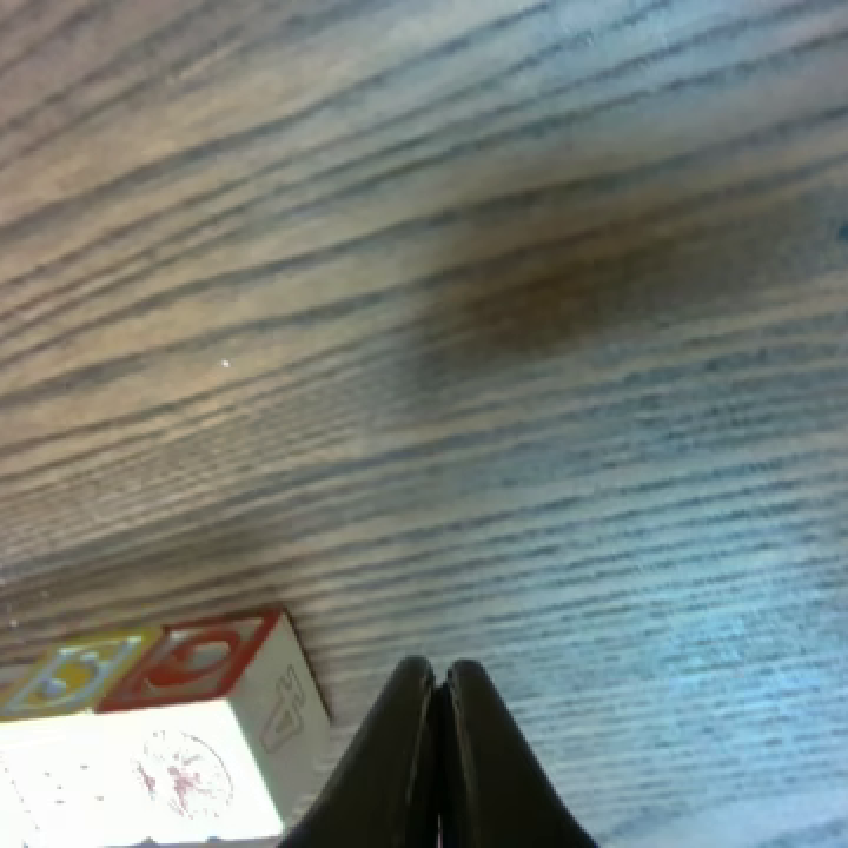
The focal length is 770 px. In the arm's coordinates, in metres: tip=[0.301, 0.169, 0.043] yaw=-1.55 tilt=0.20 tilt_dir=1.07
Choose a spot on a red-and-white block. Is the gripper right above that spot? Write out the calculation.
Red-and-white block: pixel (151, 738)
Going straight down, the gripper lands at: (485, 520)
Gap right in the image: about -0.056 m
Gap up in the image: about -0.036 m
Image right, in the arm's axes = (cos(yaw), sin(yaw)) = (cos(-1.55), sin(-1.55)) = (0.021, -1.000)
Image up, in the arm's axes = (-sin(yaw), cos(yaw)) = (1.000, 0.021)
Move = gap right * image right + gap up * image up = -0.056 * (0.021, -1.000) + (-0.036) * (1.000, 0.021) = (-0.037, 0.055) m
New position = tip + move = (0.301, 0.169) + (-0.037, 0.055) = (0.264, 0.224) m
Distance to move = sqrt((-0.037)^2 + 0.055^2) = 0.066 m
Lined up (within 0.02 m)? 0.066 >= 0.02, so no
